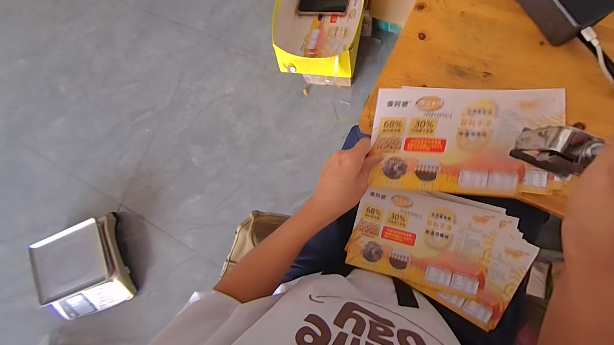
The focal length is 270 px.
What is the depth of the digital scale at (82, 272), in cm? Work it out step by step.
Edges: (37, 293), (128, 268)
True span ≈ 38.4 cm
Span in the image = √((128 - 37)² + (293 - 268)²) = 94 px
Distance from the camera = focal length × true span / span in the image = 270 × 38.4 / 94 = 110.3 cm
